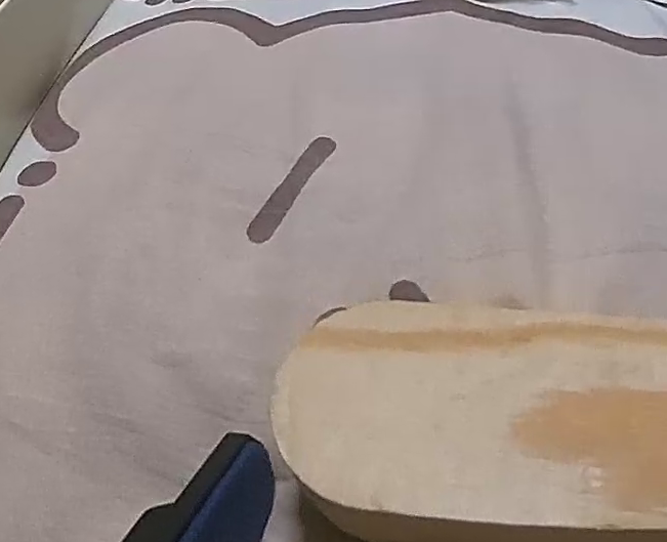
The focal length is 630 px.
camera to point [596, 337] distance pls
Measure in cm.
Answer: About 9.8 centimeters.
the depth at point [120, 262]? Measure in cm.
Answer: About 14.9 centimeters.
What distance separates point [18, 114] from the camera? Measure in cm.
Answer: About 19.2 centimeters.
